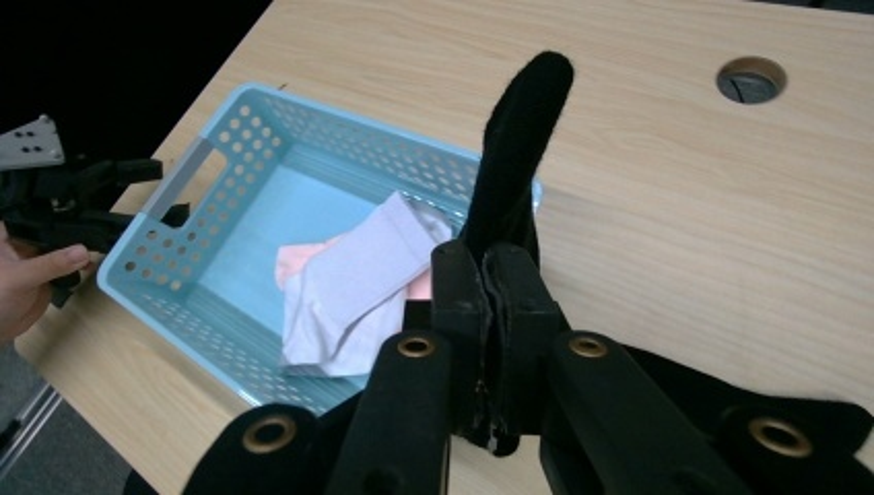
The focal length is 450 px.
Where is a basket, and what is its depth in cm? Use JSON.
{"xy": [320, 163], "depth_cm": 44.2}
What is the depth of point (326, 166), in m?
0.439
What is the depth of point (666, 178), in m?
0.348
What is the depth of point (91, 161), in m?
0.438
